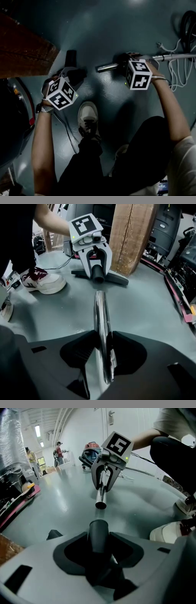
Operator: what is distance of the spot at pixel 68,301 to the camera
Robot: The camera is 19.8 centimeters from the spot at pixel 68,301.
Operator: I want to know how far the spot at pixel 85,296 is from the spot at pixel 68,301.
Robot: Roughly 6.3 centimeters in a straight line.
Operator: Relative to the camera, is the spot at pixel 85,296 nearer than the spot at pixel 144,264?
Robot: Yes.
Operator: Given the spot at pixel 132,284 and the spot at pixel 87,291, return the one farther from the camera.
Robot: The spot at pixel 132,284 sits farther back.
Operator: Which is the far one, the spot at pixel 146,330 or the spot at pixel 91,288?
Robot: the spot at pixel 91,288
